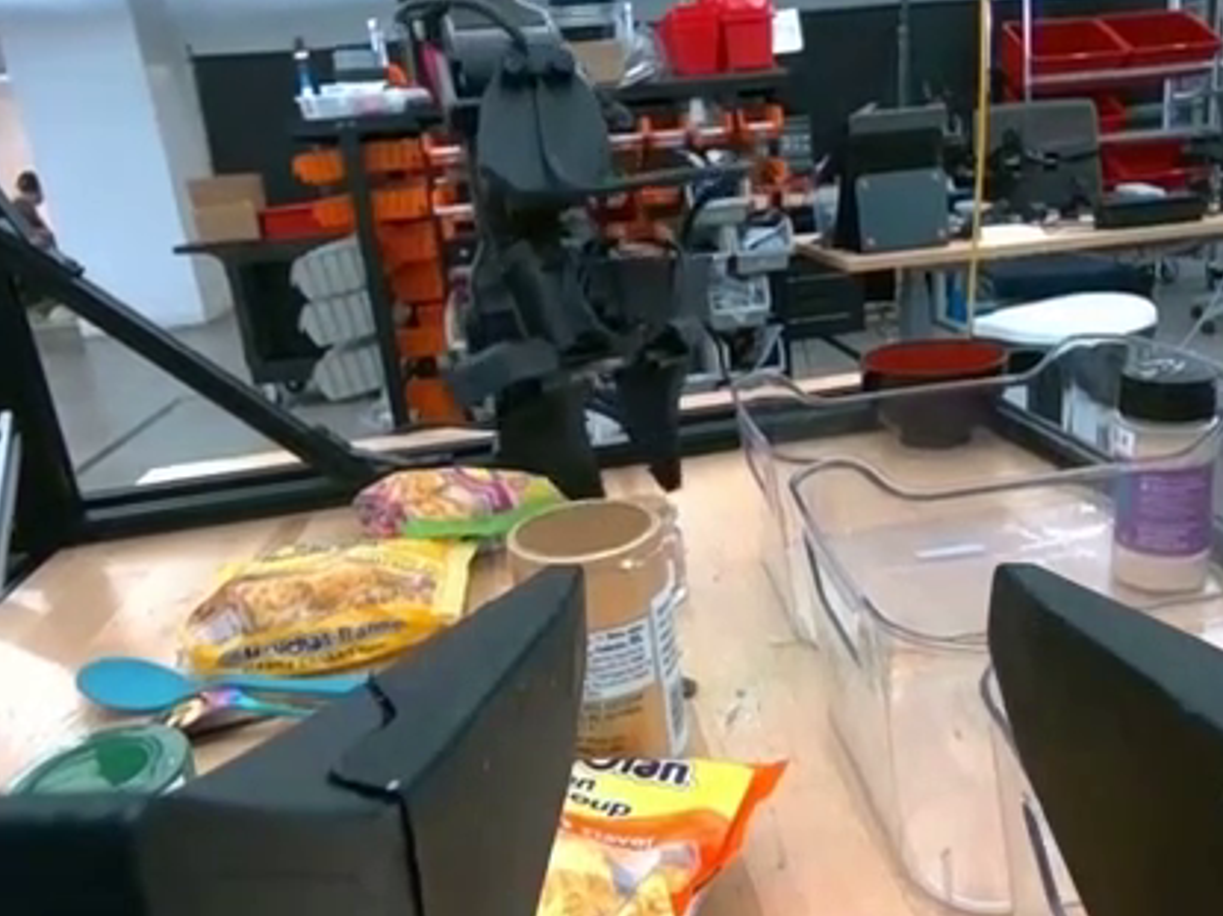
On screen, must the jar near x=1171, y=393 move down or up to reach the green lid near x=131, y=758?
Down.
With respect to the camera, is the jar moved farther or closer when it's brought to the orange ramen packet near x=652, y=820?
Closer.
Which is it in the photo: is the orange ramen packet to the left or to the right of the jar?
Left.
To put the jar where the green lid is, should it go right or left in the photo?
Left.
If the green lid is the reference, is the jar farther from the camera or closer?
Farther.
